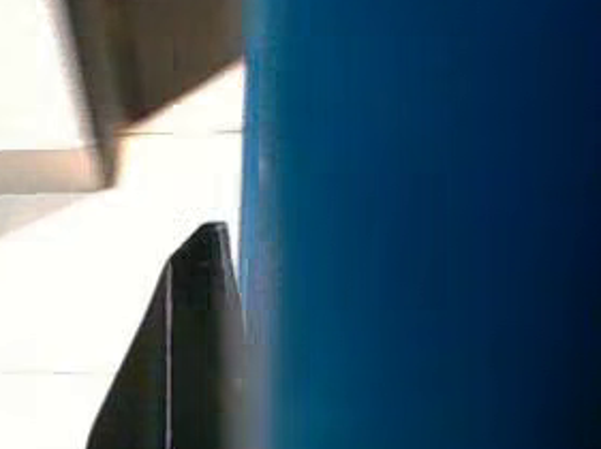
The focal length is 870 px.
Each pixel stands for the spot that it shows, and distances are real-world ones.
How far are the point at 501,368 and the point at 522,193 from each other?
0.54 inches

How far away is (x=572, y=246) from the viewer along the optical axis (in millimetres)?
68

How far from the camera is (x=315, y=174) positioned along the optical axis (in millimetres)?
73

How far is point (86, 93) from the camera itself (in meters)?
1.016

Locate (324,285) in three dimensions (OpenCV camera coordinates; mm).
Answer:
(2, 5, 73)

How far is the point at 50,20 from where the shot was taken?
3.091ft

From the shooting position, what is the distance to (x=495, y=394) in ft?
0.234

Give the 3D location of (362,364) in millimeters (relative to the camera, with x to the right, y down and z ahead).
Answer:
(5, 11, 73)

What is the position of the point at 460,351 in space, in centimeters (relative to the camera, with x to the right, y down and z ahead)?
(1.2, 1.0, 7.1)

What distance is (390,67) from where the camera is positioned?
0.069 meters

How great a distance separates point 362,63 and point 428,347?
0.023m

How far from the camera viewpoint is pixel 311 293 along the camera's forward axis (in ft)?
0.242

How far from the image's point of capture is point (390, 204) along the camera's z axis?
0.070m

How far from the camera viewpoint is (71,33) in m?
0.960
